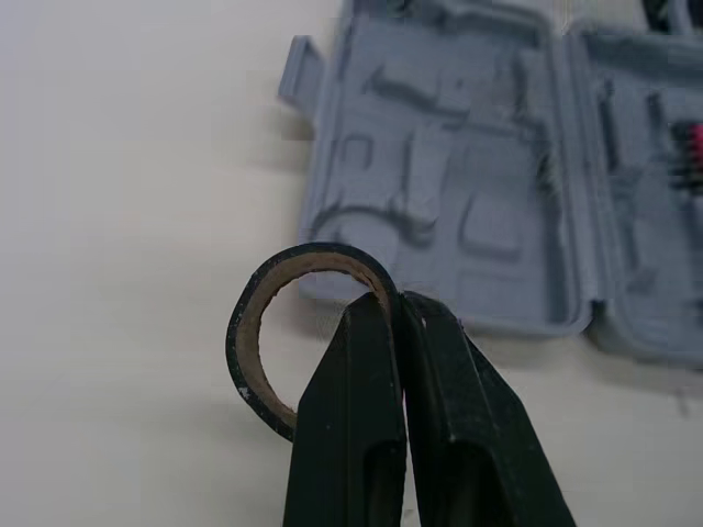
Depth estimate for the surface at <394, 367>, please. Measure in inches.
Roughly 2.7 in.
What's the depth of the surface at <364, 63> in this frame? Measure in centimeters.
Roughly 23.9 cm.
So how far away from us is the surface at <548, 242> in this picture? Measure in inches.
Roughly 7.8 in.
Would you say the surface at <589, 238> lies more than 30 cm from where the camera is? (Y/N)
N.
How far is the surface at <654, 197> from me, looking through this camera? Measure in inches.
Roughly 8.6 in.
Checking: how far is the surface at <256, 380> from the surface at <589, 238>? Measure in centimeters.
Roughly 16.0 cm.
